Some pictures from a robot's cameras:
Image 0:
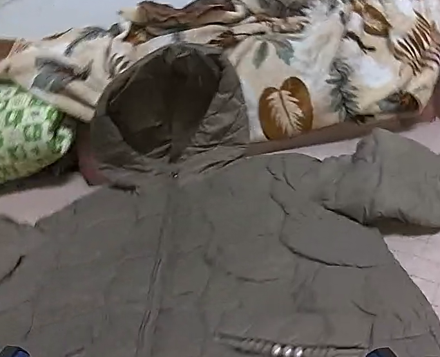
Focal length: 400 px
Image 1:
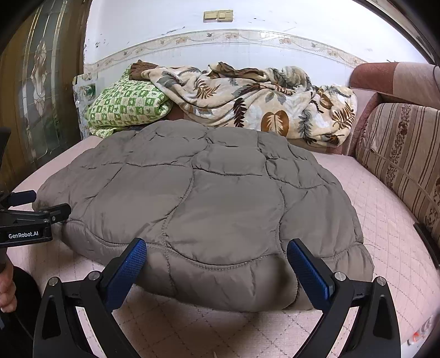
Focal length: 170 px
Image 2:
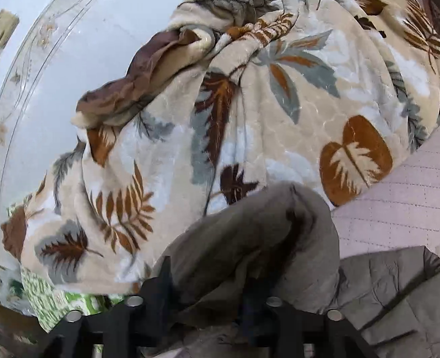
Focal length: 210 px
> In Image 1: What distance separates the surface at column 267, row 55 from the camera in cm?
Approximately 73.6 cm.
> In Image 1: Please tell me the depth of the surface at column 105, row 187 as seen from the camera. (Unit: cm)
I'd estimate 16.0 cm.
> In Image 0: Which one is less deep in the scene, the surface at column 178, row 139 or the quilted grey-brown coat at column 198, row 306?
The quilted grey-brown coat at column 198, row 306 is nearer the lens.
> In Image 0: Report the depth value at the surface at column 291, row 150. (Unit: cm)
About 78.1 cm from the camera.
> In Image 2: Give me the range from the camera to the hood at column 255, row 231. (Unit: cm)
That's 10.5 cm.
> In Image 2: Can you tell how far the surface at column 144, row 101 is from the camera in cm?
It's 26.9 cm away.
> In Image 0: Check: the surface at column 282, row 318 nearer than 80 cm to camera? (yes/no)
Yes
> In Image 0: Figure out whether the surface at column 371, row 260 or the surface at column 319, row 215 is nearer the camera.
The surface at column 371, row 260 is closest.
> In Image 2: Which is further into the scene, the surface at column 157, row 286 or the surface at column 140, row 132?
the surface at column 140, row 132
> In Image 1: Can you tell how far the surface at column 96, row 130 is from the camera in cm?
The depth is 71.2 cm.
